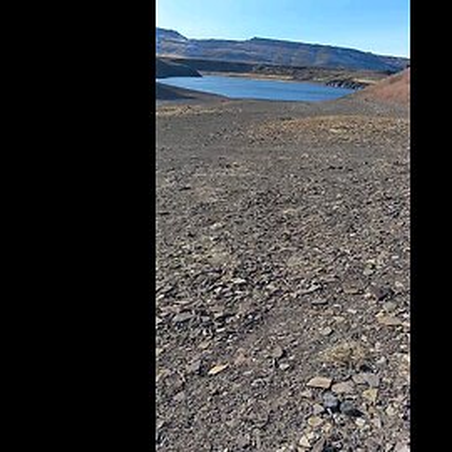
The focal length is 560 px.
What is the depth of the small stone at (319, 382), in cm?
308.1
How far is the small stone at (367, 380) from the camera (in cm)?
310.7
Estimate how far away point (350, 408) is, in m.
2.820
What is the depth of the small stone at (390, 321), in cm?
385.2
